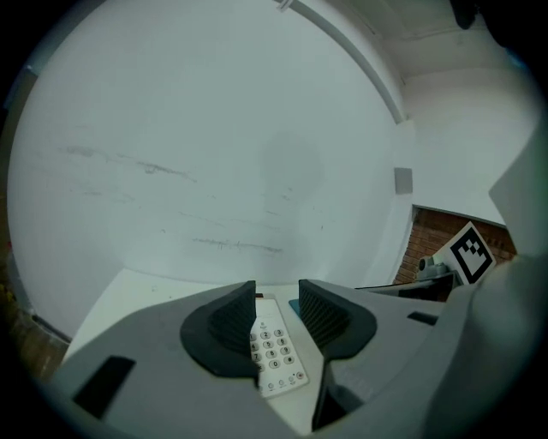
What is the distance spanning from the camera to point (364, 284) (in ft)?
2.956

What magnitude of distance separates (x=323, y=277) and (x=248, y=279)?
1.263 feet

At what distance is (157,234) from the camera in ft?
0.876

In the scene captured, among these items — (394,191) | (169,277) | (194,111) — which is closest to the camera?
(194,111)

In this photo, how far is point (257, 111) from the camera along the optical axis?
31.1cm

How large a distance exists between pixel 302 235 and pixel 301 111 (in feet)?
1.455

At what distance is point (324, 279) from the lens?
59.7 centimetres

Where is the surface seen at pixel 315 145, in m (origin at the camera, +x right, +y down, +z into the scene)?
(0.144, -0.264, 0.419)

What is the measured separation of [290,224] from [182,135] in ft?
1.344

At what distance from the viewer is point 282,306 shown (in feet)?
1.143

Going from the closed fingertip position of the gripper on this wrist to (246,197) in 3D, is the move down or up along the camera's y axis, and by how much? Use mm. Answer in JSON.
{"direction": "up", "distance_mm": 112}

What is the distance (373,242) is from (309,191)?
75.0 cm

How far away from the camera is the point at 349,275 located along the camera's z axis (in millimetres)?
728

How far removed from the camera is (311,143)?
0.409 metres

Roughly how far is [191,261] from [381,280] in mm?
1510

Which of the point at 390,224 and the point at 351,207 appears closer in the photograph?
the point at 351,207

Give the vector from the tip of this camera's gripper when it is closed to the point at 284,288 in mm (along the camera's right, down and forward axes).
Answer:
(26, 207, 335)

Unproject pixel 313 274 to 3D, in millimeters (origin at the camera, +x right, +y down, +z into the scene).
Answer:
(175, 258, 551)

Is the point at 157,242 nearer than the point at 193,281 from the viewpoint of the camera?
Yes

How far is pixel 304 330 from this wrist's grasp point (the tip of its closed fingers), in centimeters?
29.5

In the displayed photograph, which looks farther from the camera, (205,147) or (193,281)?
(193,281)

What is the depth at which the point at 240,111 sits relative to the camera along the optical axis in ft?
0.956

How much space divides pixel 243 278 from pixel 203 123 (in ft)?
1.542

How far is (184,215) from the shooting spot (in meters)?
0.293

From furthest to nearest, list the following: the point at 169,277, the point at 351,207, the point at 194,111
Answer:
1. the point at 351,207
2. the point at 169,277
3. the point at 194,111

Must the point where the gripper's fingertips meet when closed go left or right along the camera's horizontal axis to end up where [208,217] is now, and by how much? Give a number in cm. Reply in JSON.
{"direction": "left", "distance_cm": 18.6}

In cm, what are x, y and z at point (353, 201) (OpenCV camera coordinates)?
(38.5, -8.2, 58.4)
